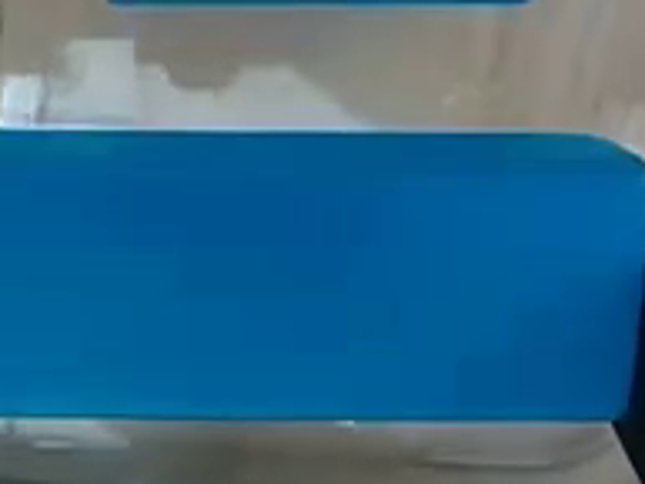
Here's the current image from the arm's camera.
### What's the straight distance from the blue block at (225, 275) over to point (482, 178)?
Approximately 24 mm

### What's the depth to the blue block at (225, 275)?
Approximately 97 mm

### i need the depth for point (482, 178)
Approximately 97 mm

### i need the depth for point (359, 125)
Approximately 195 mm

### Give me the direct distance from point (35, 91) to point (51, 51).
Approximately 8 mm

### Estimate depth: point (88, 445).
Approximately 214 mm

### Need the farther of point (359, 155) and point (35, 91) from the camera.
Point (35, 91)

